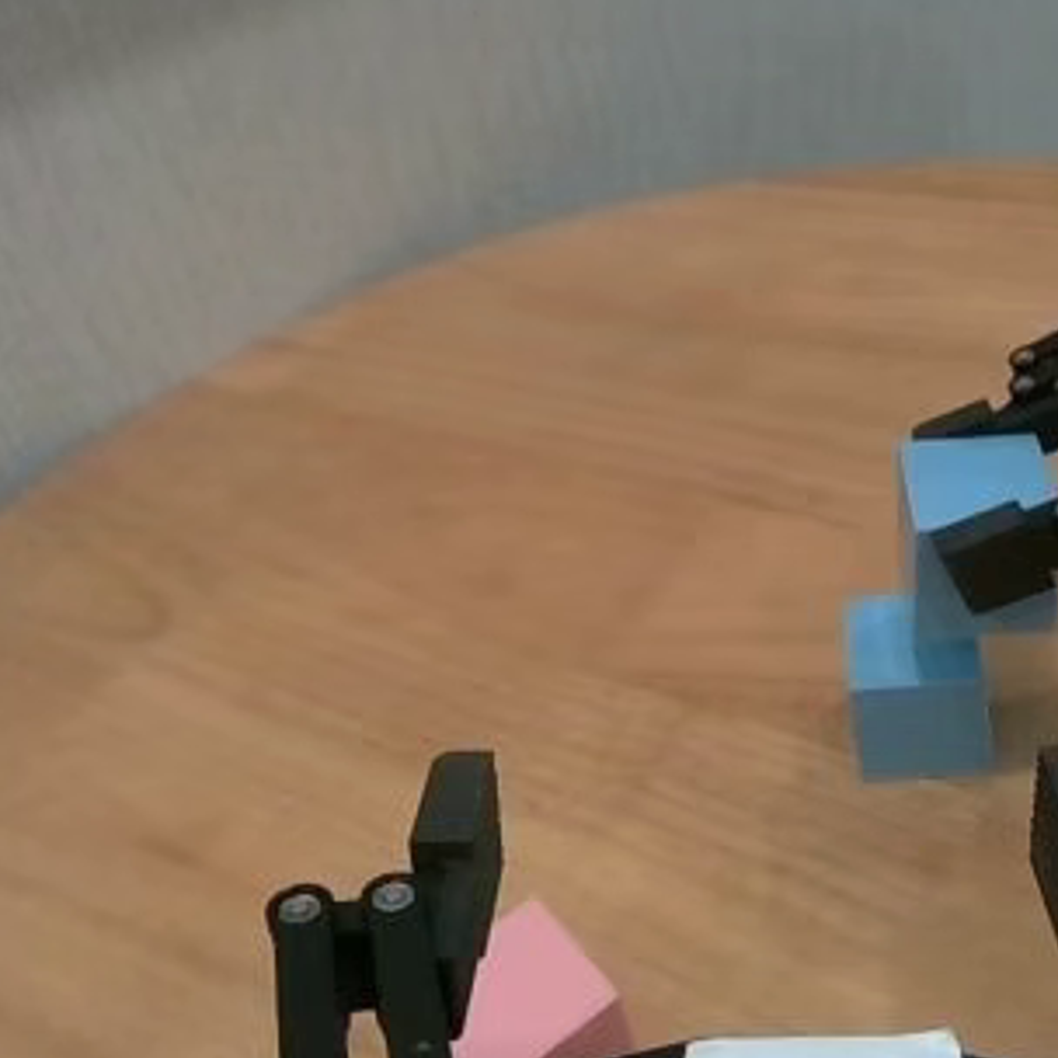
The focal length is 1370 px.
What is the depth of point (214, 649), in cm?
39.7
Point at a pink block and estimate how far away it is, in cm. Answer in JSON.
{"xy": [544, 1007], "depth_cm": 24.8}
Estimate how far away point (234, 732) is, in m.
0.366
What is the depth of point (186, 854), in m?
0.334
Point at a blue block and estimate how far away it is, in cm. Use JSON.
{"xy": [917, 694], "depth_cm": 29.9}
